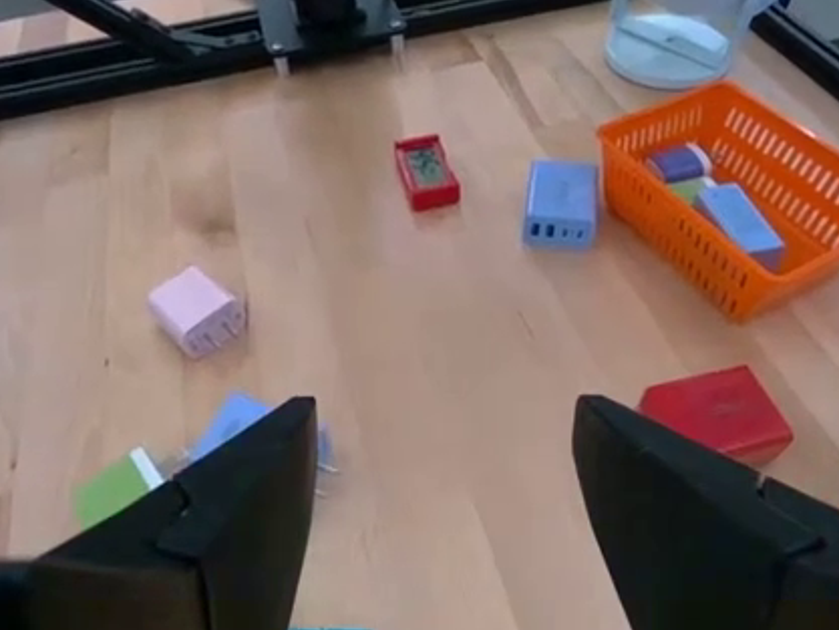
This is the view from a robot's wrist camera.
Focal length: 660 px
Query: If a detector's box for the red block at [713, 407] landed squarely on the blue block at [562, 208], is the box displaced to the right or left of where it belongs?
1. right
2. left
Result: 2
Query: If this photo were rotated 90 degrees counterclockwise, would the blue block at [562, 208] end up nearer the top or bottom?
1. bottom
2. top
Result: 2
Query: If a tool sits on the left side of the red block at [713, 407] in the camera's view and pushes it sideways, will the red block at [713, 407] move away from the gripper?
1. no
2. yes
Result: 2
